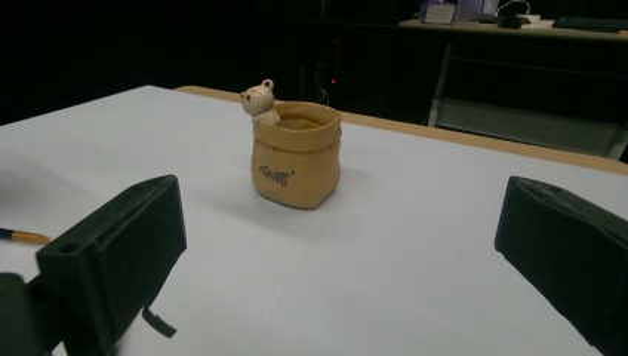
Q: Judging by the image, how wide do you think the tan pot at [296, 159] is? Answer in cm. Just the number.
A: 7.4
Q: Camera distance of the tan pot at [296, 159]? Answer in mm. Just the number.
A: 263
